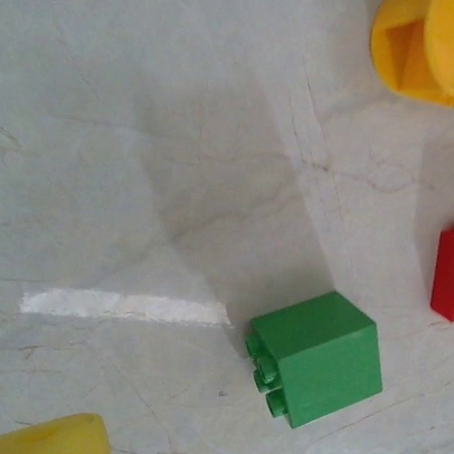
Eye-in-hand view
The green brick @ (315, 358) would fall on which page of a book spread, left or right, if the image is printed as-is?
right
Would the green brick @ (315, 358) be on the left or right hand side of a person looking over the camera's shoulder?
right
